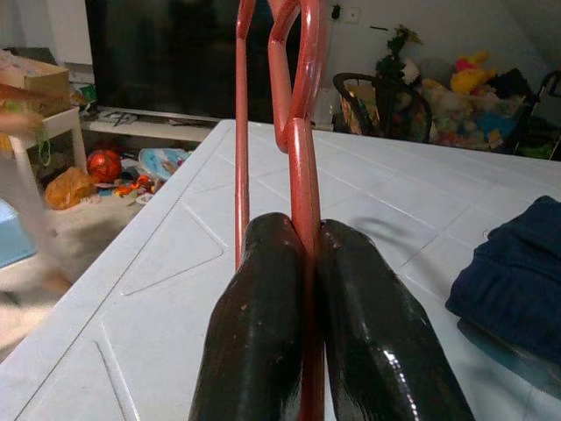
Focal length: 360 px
[request] How far into the scene is the surface at (359, 291), counting from the camera?
A. 0.043m
B. 0.029m
C. 0.065m
D. 0.020m
[reply] C
[request] How far into the scene is the surface at (470, 276), counting from the camera?
A. 1.249m
B. 0.237m
C. 0.413m
D. 0.718m
[reply] B
[request] How far into the scene is the surface at (424, 338), counting from the camera?
A. 0.033m
B. 0.059m
[reply] B
[request] How far into the scene is the surface at (41, 373), counting from the camera?
A. 0.321m
B. 0.529m
C. 0.195m
[reply] C
[request] How far into the scene is the surface at (167, 340), counting from the camera?
A. 1.905m
B. 0.935m
C. 0.459m
D. 0.225m
[reply] D
[request] How far into the scene is the surface at (324, 229), counting from the camera?
A. 0.088m
B. 0.164m
[reply] A
[request] Compute the depth of the surface at (543, 262) in camera coordinates.
A. 0.109m
B. 0.220m
[reply] B
[request] Estimate the true distance between the surface at (359, 291) and the surface at (41, 373).
A. 0.210m
B. 0.131m
C. 0.082m
D. 0.052m
[reply] A
